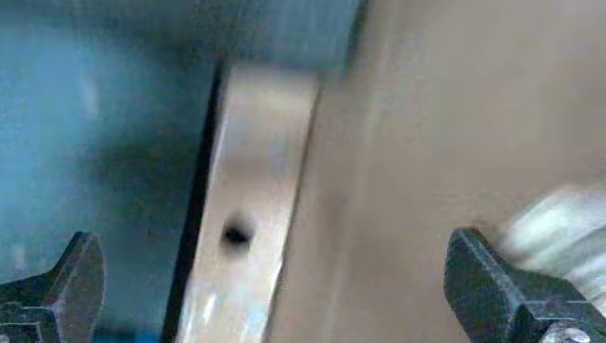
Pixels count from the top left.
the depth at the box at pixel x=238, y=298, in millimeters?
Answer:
314 mm
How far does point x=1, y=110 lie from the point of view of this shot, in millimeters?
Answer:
273 mm
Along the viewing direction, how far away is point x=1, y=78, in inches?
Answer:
10.7 in
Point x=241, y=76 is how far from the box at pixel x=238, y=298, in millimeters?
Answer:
126 mm
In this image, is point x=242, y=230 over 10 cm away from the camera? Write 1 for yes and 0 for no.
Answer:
1
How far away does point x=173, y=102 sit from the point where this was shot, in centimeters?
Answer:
29.5 cm
